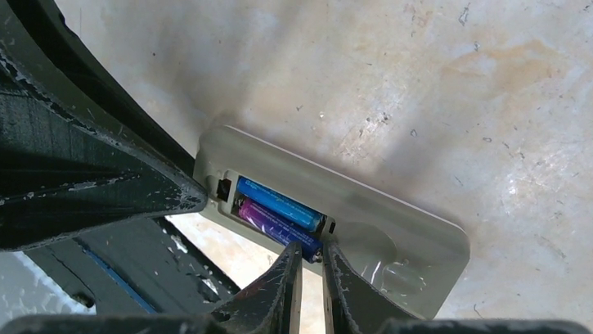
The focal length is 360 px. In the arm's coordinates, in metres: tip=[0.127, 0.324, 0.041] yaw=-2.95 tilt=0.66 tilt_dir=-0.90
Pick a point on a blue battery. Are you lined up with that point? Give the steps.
Blue battery: at (275, 201)
Going straight down, the gripper lands at: (317, 242)
Error right in the picture ≈ -0.020 m
Error up in the picture ≈ 0.015 m
Picture right, in the arm's axes = (cos(yaw), sin(yaw)) = (cos(-2.95), sin(-2.95)) = (-0.982, -0.190)
Picture up, in the arm's axes = (-sin(yaw), cos(yaw)) = (0.190, -0.982)
Move = error right × picture right + error up × picture up = -0.020 × (-0.982, -0.190) + 0.015 × (0.190, -0.982) = (0.022, -0.011) m
New position = tip + move = (0.127, 0.324) + (0.022, -0.011) = (0.149, 0.313) m
Distance to move = √(0.022² + (-0.011)²) = 0.025 m
Lined up (within 0.02 m)? 0.025 ≥ 0.02, so no
